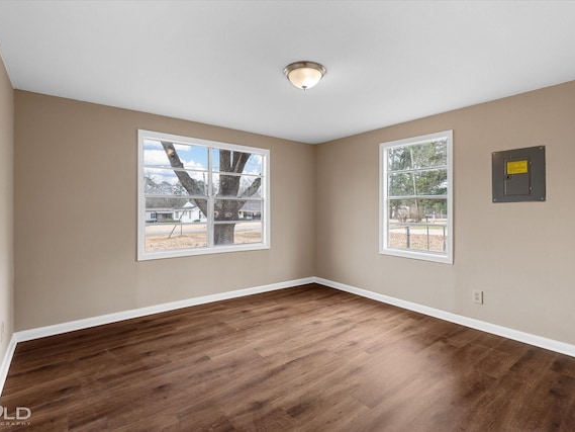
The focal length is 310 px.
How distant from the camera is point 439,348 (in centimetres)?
295

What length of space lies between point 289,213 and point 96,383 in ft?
11.4

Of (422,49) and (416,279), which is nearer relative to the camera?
(422,49)

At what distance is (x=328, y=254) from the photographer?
17.4 ft

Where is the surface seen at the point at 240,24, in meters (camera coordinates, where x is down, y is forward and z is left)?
(-1.24, 2.02, 0.31)

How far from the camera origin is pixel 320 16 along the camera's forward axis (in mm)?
1933

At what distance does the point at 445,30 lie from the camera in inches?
81.8

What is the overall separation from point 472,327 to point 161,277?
12.2 feet

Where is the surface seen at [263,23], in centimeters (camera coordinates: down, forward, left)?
(-124, 200, 16)

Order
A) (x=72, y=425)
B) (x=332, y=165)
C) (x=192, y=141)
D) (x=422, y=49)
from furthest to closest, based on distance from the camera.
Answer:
(x=332, y=165) → (x=192, y=141) → (x=422, y=49) → (x=72, y=425)

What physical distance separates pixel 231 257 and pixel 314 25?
10.8ft

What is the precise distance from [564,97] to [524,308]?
203cm

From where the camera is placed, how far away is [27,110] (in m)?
3.08

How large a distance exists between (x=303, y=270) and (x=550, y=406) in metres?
3.64

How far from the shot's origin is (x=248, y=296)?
4.61 metres

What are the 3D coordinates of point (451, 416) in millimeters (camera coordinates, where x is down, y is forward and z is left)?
(1280, 1993, -1047)

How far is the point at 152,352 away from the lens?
2.84 meters

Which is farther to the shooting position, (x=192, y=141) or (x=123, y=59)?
(x=192, y=141)

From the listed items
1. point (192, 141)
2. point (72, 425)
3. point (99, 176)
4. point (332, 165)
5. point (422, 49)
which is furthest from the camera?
point (332, 165)

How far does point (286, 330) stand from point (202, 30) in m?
2.87

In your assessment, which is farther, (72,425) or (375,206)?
(375,206)

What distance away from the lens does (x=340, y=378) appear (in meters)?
2.42

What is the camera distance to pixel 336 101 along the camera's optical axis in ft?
11.2
